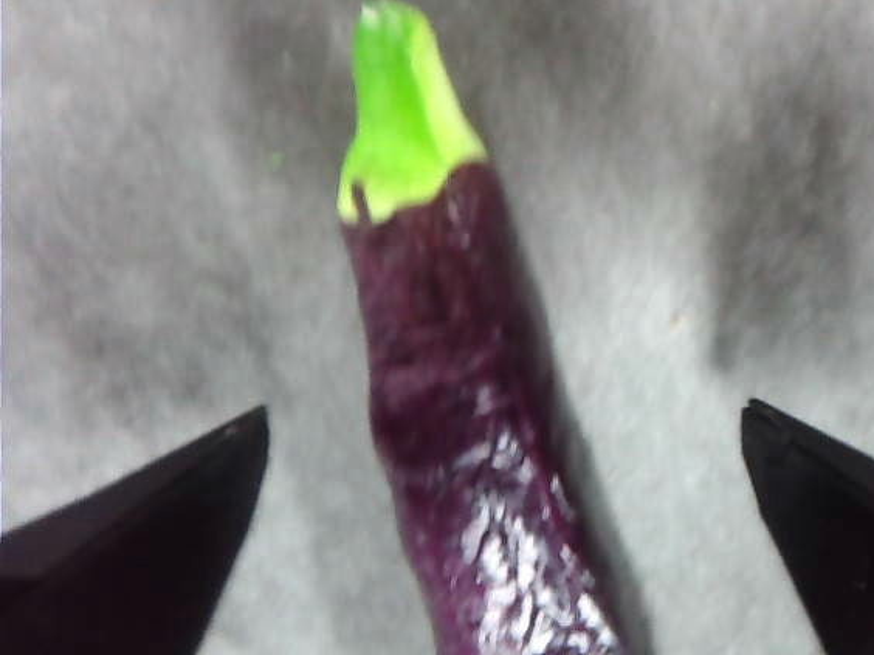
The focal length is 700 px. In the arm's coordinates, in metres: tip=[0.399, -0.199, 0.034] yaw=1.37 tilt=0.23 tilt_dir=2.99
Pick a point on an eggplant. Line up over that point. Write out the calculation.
Eggplant: at (473, 437)
Spot straight below the gripper: (507, 426)
Offset right in the image ≈ -0.005 m
Offset up in the image ≈ 0.002 m
Image right, in the arm's axes = (cos(yaw), sin(yaw)) = (cos(1.37), sin(1.37)) = (0.199, 0.980)
Image up, in the arm's axes = (-sin(yaw), cos(yaw)) = (-0.980, 0.199)
Move = offset right × image right + offset up × image up = -0.005 × (0.199, 0.980) + 0.002 × (-0.980, 0.199) = (-0.003, -0.005) m
New position = tip + move = (0.399, -0.199) + (-0.003, -0.005) = (0.396, -0.204) m
Length of the move = √((-0.003)² + (-0.005)²) = 0.006 m
Lined up already (within 0.02 m)? 0.006 < 0.02, so yes
